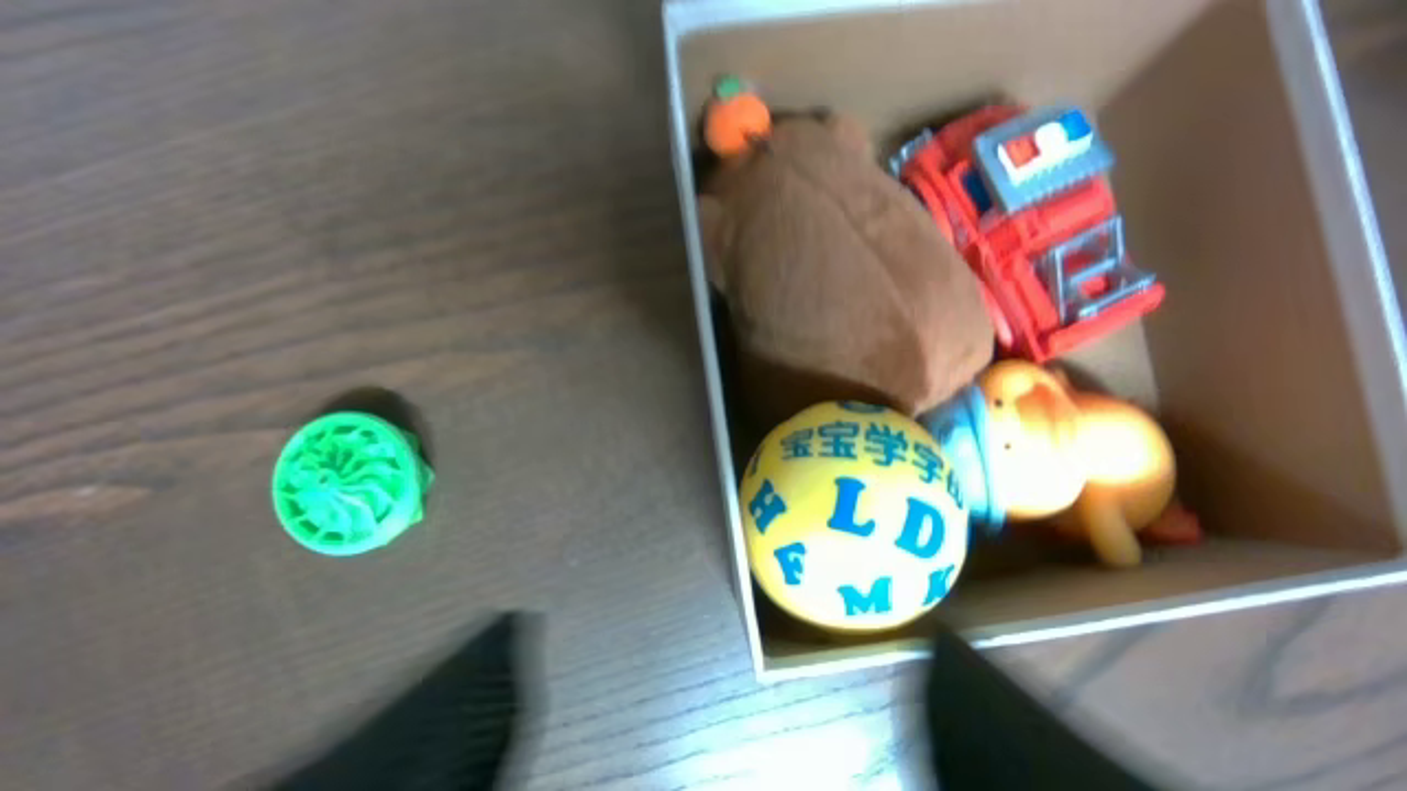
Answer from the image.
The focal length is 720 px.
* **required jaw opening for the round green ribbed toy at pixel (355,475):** 5.3 cm
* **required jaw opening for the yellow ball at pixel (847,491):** 5.7 cm
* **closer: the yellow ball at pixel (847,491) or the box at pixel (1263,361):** the yellow ball
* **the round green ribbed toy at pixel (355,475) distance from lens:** 25.4 cm
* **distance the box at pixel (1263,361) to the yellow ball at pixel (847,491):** 15.6 cm
